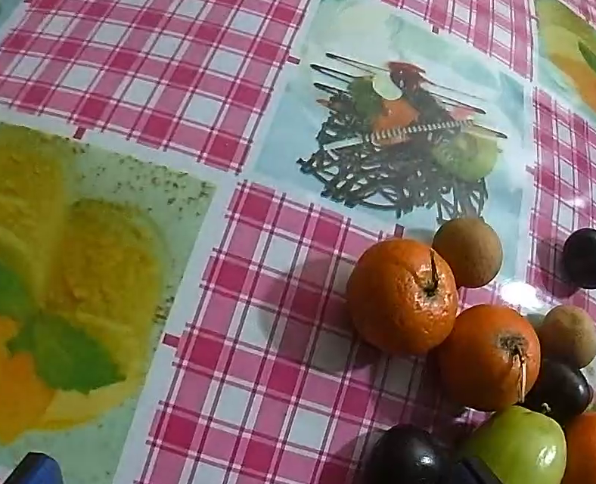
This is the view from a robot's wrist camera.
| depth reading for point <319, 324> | 0.15 meters |
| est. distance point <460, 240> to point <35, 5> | 0.21 meters |
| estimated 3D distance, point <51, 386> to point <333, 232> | 0.11 meters |
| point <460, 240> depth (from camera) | 0.16 meters |
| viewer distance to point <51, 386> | 0.13 meters |
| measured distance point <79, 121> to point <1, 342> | 0.08 meters |
